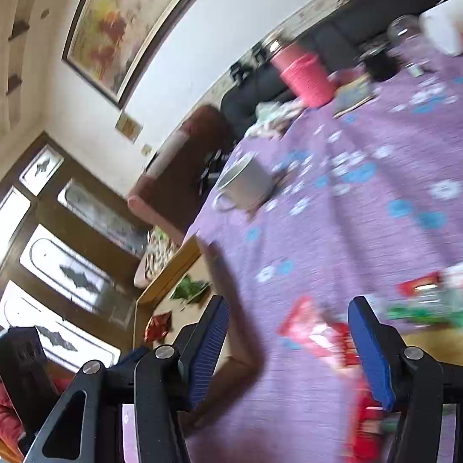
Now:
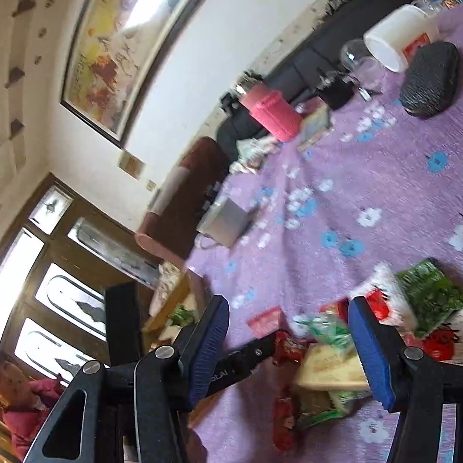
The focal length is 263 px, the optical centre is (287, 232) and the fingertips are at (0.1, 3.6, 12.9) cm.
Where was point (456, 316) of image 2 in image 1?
out of view
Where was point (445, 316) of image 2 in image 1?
out of view
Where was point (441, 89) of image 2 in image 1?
out of view
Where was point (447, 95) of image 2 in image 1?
out of view
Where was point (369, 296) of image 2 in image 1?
out of view
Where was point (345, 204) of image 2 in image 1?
[412, 174]
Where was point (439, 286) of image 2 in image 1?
out of view
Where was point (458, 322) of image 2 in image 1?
out of view
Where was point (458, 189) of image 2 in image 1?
out of view
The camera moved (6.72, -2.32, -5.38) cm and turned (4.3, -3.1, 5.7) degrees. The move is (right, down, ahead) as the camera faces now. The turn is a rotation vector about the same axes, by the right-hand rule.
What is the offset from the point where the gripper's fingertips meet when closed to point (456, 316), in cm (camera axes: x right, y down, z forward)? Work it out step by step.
Match in image 1: out of view, so can't triangulate
Depth by eye ≈ 12.2 cm
Right of the camera ≈ 9.7 cm
Down from the camera ≈ 4.8 cm
From the fingertips = (right, down, depth) - fingertips = (9.7, 4.8, 12.2) - (0.1, 3.6, 12.9) = (9.6, 1.2, -0.7) cm
Is that point where the fingertips would close? no
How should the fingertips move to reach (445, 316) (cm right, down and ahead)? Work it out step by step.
Match in image 1: out of view, so can't triangulate
Depth by eye ≈ 12.7 cm
Right of the camera ≈ 9.2 cm
Down from the camera ≈ 4.9 cm
From the fingertips = (right, down, depth) - fingertips = (9.2, 4.9, 12.7) - (0.1, 3.6, 12.9) = (9.1, 1.3, -0.2) cm
Is that point where the fingertips would close? no
